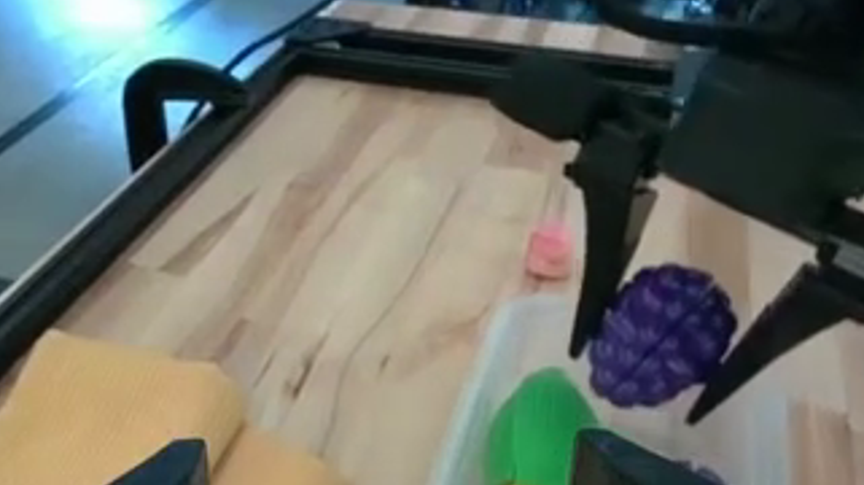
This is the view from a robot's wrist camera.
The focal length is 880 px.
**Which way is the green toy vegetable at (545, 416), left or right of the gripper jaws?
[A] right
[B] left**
[A] right

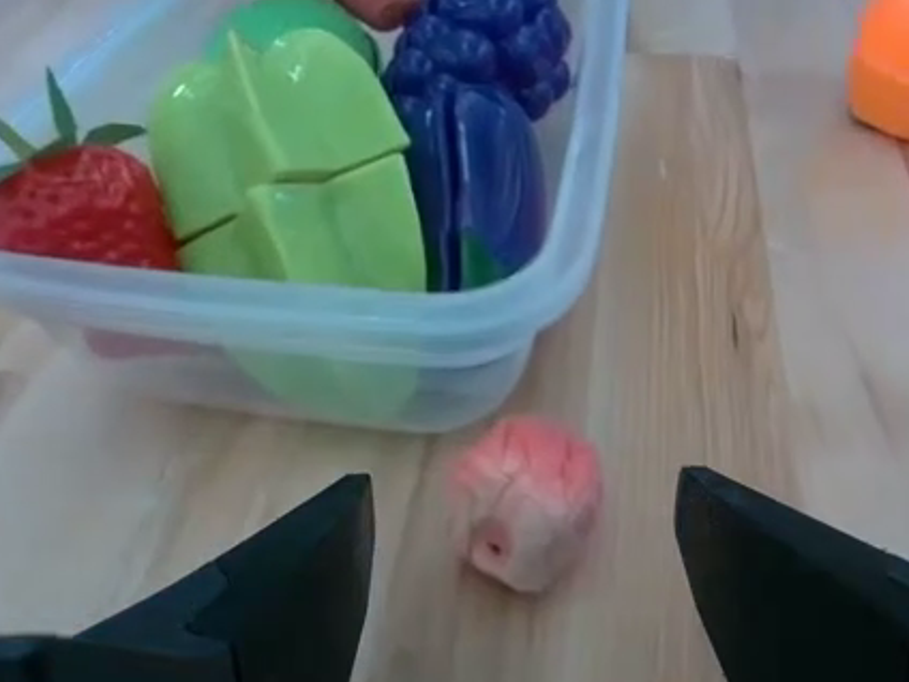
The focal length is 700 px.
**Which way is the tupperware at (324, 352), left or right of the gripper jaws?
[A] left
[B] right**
[A] left

